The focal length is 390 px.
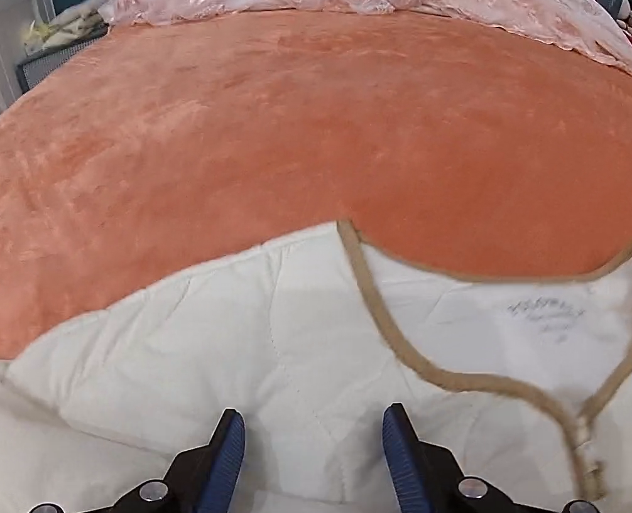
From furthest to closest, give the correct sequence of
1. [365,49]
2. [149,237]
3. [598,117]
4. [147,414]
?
[365,49]
[598,117]
[149,237]
[147,414]

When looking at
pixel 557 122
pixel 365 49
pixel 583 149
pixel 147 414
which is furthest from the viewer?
pixel 365 49

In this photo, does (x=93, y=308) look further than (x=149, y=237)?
No

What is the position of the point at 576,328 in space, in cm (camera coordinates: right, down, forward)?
(11.3, 2.6, 13.8)

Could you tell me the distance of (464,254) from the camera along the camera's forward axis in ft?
0.61

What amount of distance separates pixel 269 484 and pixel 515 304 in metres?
0.12

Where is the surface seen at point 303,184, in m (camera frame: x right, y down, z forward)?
(-0.007, -0.043, 0.229)

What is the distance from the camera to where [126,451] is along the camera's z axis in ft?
0.32

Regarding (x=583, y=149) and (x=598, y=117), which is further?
(x=598, y=117)

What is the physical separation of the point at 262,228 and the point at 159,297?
0.07m

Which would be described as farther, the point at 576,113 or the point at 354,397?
the point at 576,113

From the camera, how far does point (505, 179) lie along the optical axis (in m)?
0.24

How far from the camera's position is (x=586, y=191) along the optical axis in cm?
24.1

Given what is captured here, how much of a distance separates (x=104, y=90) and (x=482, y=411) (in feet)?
1.67

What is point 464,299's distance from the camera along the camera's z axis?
15.2 cm

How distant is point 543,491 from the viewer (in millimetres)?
91

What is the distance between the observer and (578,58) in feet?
2.31

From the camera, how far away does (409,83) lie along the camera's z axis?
36.9cm

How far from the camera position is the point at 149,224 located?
0.679ft

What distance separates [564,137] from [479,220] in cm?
20.2

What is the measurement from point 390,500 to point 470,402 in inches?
1.71

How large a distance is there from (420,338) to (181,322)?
0.288 ft

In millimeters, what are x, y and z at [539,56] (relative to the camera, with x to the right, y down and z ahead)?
(420, -403, 585)
